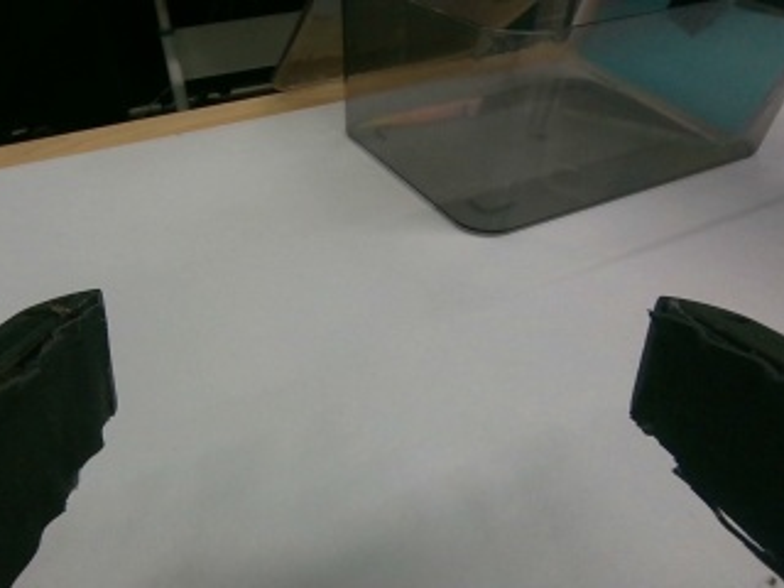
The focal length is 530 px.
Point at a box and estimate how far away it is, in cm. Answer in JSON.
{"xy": [564, 111], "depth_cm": 24.1}
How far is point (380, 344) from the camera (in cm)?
22.0
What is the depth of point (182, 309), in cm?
24.1
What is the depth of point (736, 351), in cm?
7.0
